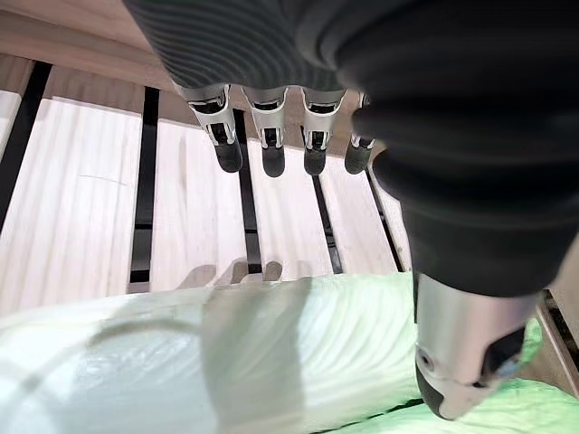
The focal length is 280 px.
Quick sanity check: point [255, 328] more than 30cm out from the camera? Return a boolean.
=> False
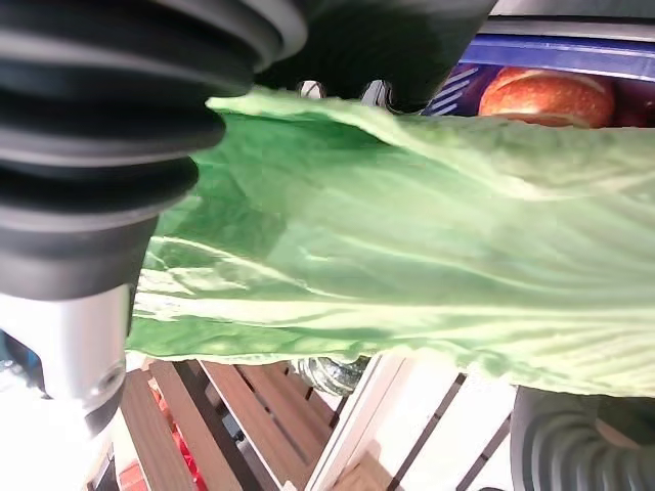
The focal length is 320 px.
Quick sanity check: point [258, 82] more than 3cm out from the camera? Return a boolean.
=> True
